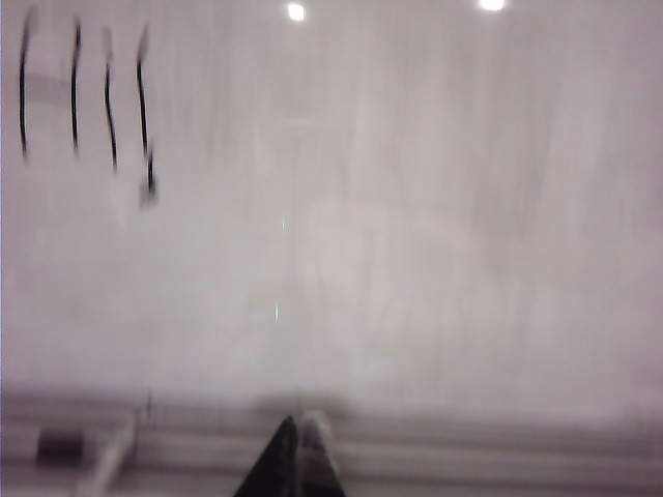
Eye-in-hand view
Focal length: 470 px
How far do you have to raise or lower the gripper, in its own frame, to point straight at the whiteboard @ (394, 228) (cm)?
Down: 11.7 cm.
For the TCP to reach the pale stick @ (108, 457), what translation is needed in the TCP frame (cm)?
Left: 18.1 cm; down: 26.6 cm; forward: 17.3 cm.
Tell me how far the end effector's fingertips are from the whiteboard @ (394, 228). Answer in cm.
32.0 cm.
